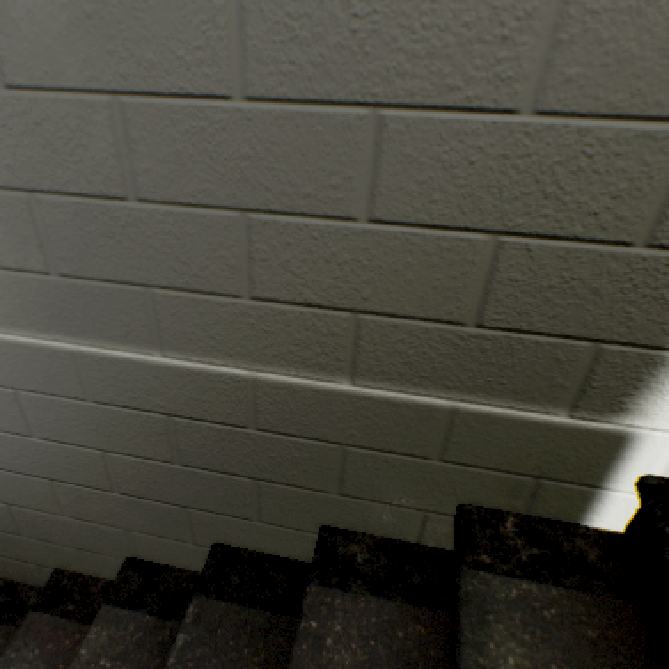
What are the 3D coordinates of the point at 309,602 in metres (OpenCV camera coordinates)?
(-0.06, 0.60, 1.20)

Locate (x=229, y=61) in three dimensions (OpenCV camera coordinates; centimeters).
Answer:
(-15, -38, 85)

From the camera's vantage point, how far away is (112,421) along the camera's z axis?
4.29 ft

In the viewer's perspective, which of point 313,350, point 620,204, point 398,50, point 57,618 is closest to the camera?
point 398,50

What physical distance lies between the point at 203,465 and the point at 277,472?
0.19 meters

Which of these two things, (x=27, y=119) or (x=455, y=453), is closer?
(x=27, y=119)

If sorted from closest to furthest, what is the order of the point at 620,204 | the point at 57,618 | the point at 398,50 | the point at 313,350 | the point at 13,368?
1. the point at 398,50
2. the point at 620,204
3. the point at 313,350
4. the point at 13,368
5. the point at 57,618

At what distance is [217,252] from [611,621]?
98 cm

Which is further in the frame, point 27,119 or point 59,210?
point 59,210

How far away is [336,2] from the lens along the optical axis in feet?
2.62

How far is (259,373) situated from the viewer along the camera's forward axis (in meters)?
1.15

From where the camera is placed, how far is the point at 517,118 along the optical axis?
842mm

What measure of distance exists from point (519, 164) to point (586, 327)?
0.30 meters

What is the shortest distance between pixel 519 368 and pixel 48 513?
139 cm

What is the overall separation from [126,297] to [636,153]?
2.82ft

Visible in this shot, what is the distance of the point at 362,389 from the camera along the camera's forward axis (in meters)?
1.13

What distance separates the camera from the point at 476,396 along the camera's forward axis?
1.10 meters

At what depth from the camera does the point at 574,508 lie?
3.99 ft

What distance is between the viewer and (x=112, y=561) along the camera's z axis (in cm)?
167

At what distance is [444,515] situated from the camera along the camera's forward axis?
1.29 meters

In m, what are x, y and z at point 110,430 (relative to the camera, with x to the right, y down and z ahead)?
(-0.55, 0.24, 1.33)

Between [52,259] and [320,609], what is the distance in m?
0.92

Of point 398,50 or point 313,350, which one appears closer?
point 398,50
